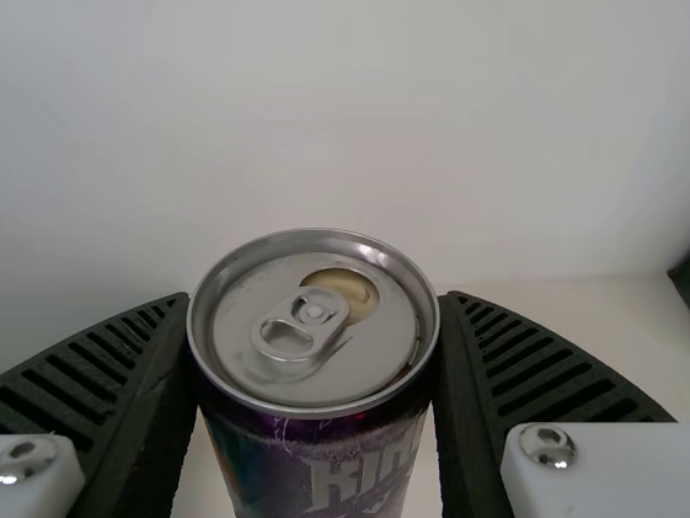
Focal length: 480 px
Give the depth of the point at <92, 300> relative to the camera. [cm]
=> 45.6 cm
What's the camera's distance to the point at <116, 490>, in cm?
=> 7.1 cm
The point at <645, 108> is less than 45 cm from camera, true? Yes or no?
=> yes
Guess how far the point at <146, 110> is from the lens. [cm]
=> 31.1 cm
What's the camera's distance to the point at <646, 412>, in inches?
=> 3.0 in
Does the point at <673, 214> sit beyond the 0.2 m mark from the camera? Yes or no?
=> yes
